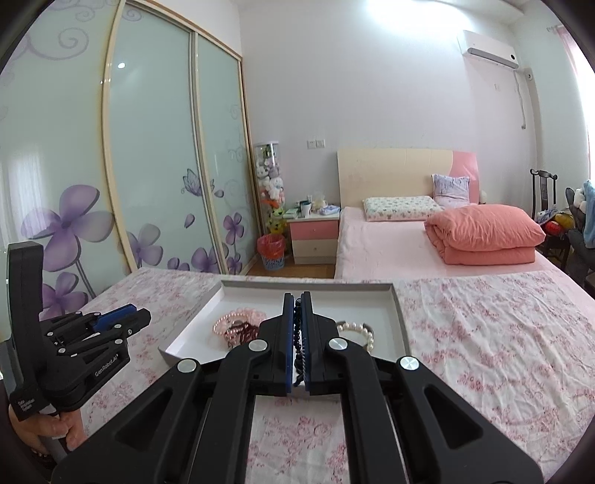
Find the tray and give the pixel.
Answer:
[397,312]

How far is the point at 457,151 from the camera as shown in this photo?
5.814 ft

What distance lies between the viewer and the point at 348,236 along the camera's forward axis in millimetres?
1527

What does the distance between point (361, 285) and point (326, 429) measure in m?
0.248

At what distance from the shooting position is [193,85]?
1.270 metres

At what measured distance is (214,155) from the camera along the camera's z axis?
164.4 centimetres

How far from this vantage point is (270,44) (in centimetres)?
178.6

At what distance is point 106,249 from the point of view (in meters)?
0.755

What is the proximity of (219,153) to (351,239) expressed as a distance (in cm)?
125.2

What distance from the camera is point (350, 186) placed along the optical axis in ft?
6.908

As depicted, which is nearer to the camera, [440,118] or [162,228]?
[162,228]

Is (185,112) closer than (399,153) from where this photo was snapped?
Yes

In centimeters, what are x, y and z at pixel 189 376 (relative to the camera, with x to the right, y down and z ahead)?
(-3.4, 4.3, 5.8)

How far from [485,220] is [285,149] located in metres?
1.889

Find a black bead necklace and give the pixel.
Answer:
(298,335)

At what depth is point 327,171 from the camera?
2176 mm

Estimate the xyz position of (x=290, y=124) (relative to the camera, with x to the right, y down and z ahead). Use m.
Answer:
(-0.069, -1.172, 2.083)

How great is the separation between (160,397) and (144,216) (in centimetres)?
126.3

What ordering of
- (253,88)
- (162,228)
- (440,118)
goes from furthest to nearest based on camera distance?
(253,88) → (440,118) → (162,228)
